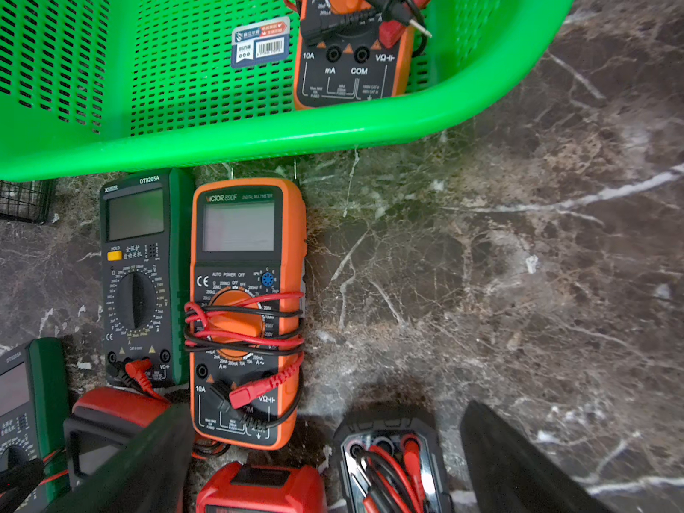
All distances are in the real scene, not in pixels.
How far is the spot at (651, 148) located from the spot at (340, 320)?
They're about 21.9cm apart.

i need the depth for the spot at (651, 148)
It's 18.6cm away.

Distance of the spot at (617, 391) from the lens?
Somewhere near 18.2cm.

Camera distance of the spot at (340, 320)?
The camera is 21.9cm from the spot at (340, 320).

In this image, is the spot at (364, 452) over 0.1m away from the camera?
yes

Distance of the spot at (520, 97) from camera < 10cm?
no

